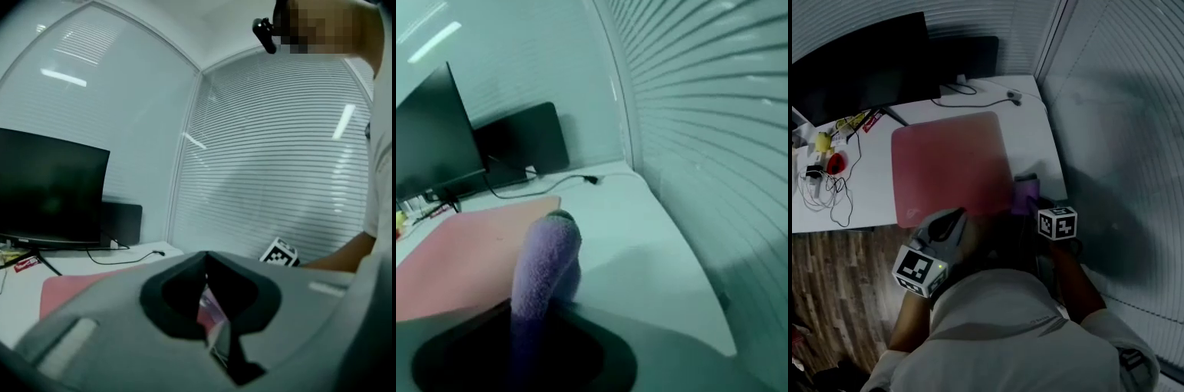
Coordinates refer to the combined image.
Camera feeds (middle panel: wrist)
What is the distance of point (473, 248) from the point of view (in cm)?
31.4

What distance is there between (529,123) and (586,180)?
29.0 centimetres

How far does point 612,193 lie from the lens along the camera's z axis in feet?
1.502

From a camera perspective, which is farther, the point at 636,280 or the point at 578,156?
the point at 578,156

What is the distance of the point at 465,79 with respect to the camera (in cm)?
52.1

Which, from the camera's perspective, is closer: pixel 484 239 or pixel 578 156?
pixel 484 239

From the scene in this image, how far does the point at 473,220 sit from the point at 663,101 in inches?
24.06

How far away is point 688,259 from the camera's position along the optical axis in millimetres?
247

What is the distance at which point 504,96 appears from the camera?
573mm

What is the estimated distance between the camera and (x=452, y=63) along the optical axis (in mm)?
473

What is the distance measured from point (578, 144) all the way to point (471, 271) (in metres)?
0.574

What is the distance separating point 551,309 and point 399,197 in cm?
102.6

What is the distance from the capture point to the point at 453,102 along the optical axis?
0.383 metres

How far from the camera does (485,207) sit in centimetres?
52.2

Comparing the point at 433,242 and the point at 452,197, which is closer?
the point at 433,242

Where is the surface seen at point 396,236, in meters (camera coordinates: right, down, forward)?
(-0.820, 0.160, 0.413)

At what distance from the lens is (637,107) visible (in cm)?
58.9

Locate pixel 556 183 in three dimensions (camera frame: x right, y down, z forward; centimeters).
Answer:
(-11.9, -4.5, 58.9)

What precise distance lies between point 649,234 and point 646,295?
0.390 ft

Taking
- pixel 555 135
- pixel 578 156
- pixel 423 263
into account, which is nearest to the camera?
pixel 423 263

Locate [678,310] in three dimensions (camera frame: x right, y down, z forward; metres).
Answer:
(0.111, 0.128, 0.182)

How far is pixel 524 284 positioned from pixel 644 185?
434 mm

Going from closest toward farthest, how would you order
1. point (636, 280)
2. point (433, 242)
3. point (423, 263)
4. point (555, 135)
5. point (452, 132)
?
point (636, 280), point (423, 263), point (433, 242), point (452, 132), point (555, 135)
